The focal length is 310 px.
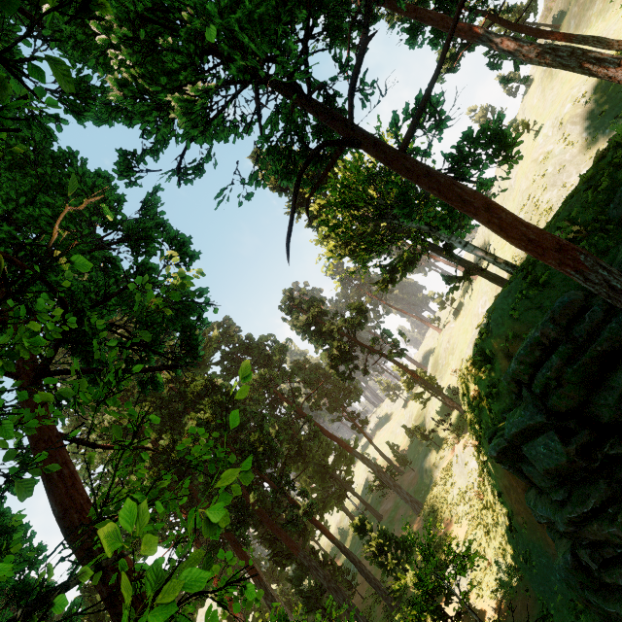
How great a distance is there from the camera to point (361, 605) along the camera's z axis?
28.5 m

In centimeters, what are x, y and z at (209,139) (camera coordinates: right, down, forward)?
(-214, -362, 656)

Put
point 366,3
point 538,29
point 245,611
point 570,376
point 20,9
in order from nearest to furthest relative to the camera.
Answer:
point 366,3
point 570,376
point 20,9
point 538,29
point 245,611

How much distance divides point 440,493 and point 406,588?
27.4ft

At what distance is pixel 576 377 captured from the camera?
8062mm

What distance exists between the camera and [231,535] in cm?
2341

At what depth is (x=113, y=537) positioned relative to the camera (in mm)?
1367

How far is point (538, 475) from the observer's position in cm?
999

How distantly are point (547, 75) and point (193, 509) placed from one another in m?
60.8

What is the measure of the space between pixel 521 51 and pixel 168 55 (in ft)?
51.8

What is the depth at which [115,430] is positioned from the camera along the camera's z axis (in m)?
4.25

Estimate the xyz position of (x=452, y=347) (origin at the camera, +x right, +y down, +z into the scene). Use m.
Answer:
(22.02, 5.68, 48.44)

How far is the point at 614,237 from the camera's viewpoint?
31.3 ft

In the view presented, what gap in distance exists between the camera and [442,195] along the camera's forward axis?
8.20 m

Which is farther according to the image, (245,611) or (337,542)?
(245,611)

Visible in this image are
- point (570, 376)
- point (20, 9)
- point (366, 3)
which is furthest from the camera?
point (20, 9)

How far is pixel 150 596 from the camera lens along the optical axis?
56.9 inches

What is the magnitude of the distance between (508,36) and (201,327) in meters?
19.9

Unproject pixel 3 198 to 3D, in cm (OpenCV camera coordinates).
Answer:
(-1104, -403, 1116)

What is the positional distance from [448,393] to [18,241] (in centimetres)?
4493

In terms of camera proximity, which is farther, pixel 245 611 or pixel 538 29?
pixel 245 611

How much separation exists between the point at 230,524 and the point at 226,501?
23.3 m

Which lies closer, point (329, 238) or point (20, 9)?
point (20, 9)
